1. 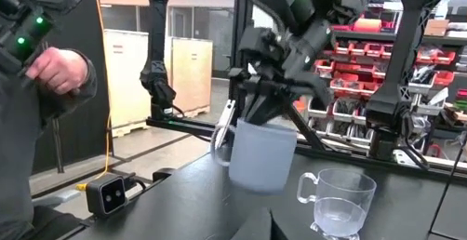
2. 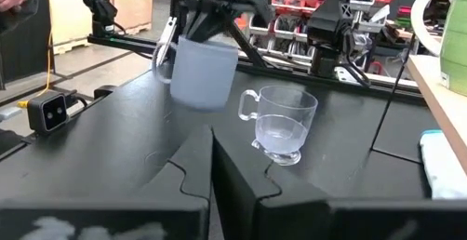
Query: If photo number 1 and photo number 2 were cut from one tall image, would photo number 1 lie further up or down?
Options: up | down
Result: up
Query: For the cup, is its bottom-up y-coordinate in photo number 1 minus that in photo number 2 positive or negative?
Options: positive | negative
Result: negative
